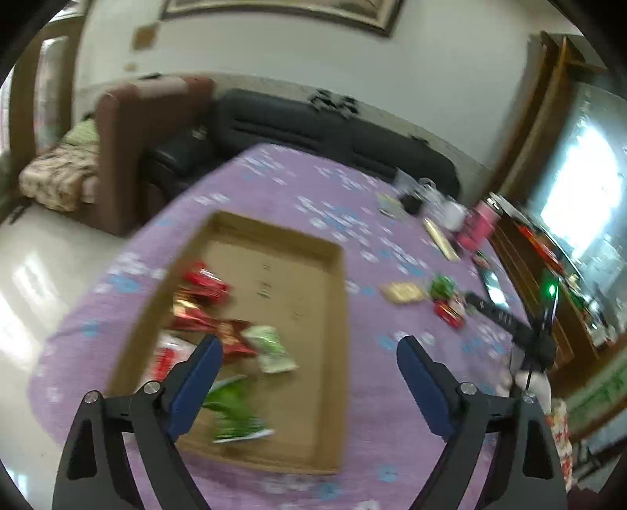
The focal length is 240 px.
Along the camera's viewing axis, the pale green packet seen at (273, 349) is 22 centimetres out.
From where the picture was taken, the cardboard box seen at (274, 281) is about 31 centimetres away.
Of the purple flowered counter seen at (274, 180) and the spot at pixel (271, 314), the one in front from the camera's view is the spot at pixel (271, 314).
The z-distance from the camera to the spot at pixel (457, 217) is 60 centimetres.
Along the camera's viewing axis, the spot at pixel (379, 259) is 43 centimetres out.
The segment joining the pale green packet seen at (273, 349) and the purple flowered counter seen at (274, 180) has a length of 42 centimetres.
